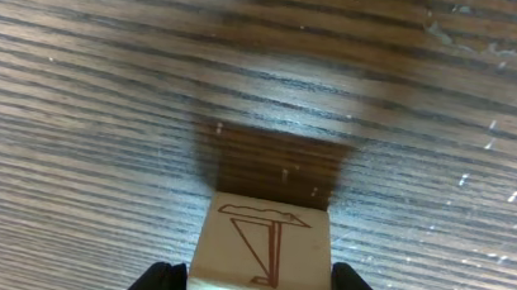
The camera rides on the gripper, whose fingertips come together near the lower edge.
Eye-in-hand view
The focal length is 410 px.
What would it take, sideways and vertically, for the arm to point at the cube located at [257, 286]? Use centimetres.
0.4 centimeters to the right and 0.9 centimeters up
